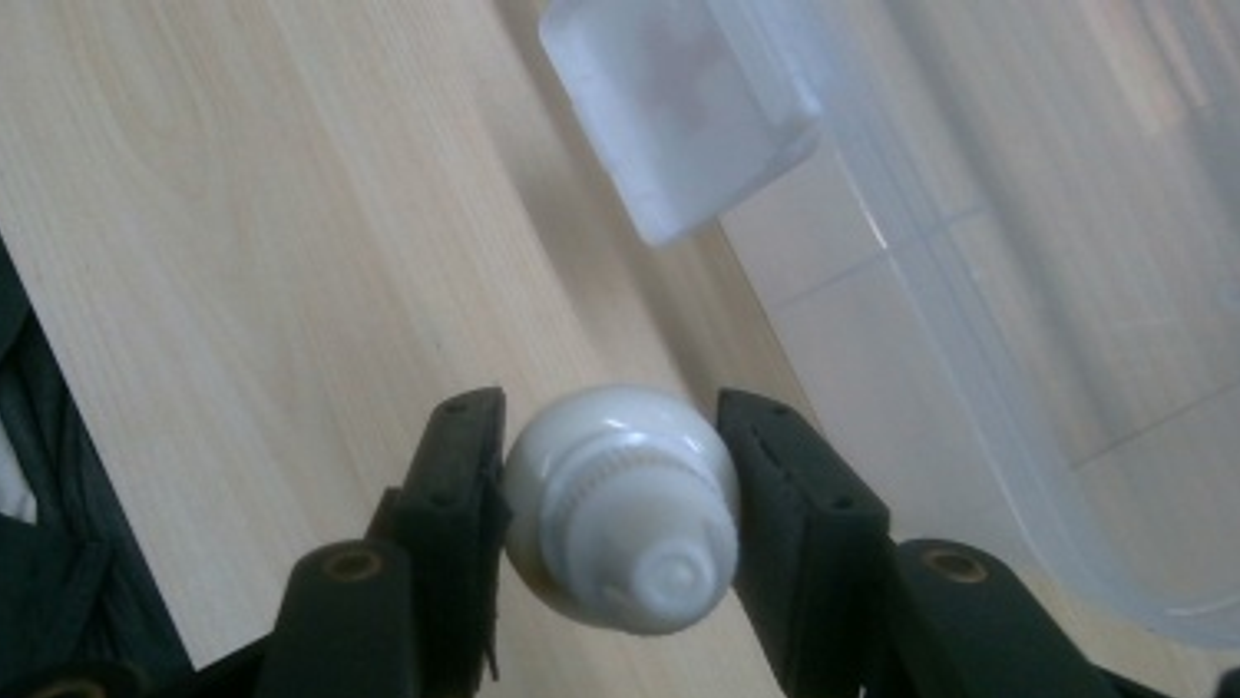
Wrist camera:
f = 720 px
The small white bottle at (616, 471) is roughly 2.6 centimeters across.
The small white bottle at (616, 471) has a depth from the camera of 7.9 centimeters.
